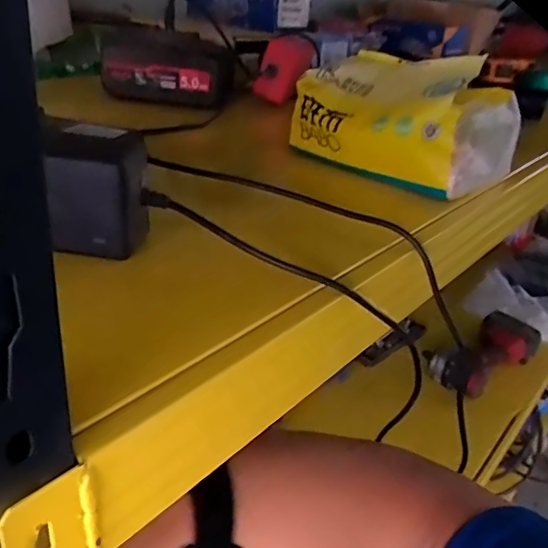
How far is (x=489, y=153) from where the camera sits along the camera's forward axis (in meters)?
0.355

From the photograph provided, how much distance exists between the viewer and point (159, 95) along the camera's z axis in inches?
21.23

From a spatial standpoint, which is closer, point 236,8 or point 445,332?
point 236,8

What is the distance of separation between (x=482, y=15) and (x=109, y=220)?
2.873ft

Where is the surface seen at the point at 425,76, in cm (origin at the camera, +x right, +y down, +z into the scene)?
(10.0, -13.1, 37.0)

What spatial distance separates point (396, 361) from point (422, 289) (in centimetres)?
77.9

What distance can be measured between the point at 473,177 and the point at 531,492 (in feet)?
5.224

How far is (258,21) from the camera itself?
66.4cm

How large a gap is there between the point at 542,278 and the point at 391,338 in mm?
560

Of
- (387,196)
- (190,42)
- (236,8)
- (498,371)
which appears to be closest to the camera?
(387,196)

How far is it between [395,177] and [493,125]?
2.62 inches

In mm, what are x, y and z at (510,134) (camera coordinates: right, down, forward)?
(152, -89, 359)

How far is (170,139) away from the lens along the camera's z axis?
19.94 inches

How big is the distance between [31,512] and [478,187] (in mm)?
315

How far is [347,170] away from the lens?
0.394 metres

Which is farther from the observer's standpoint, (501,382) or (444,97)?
(501,382)

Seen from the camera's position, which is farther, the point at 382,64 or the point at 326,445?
the point at 382,64

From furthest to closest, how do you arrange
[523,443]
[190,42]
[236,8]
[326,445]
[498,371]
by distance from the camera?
[523,443] → [498,371] → [236,8] → [190,42] → [326,445]

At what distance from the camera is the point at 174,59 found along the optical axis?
515 millimetres

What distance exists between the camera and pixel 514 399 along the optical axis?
1.103 meters

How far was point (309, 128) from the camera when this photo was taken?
1.313ft

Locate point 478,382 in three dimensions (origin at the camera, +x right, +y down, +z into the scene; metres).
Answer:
(0.406, 0.214, 1.110)

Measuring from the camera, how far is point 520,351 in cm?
115.6
